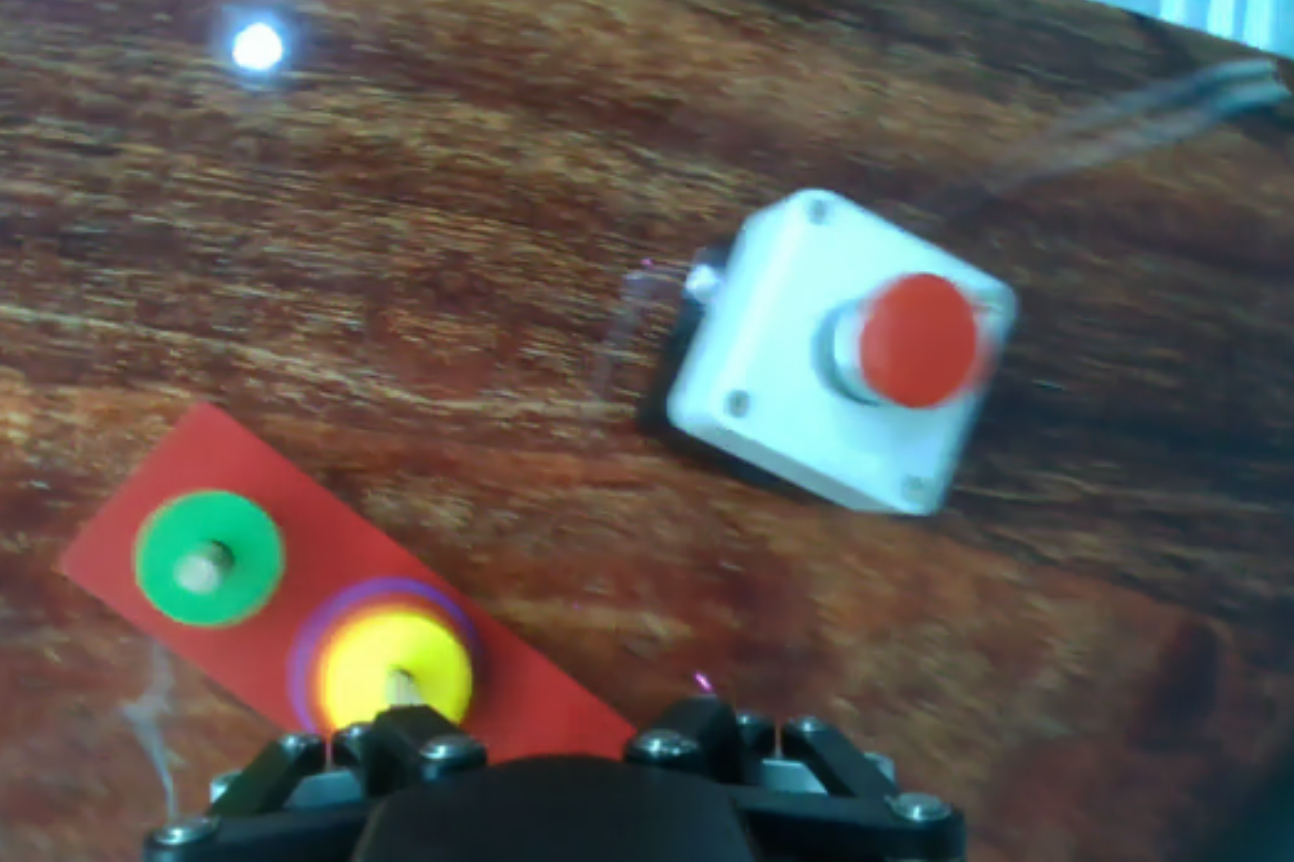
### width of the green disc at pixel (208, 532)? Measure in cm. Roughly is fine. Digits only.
3

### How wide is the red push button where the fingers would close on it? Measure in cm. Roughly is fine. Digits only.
3

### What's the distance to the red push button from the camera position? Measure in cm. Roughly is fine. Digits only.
27

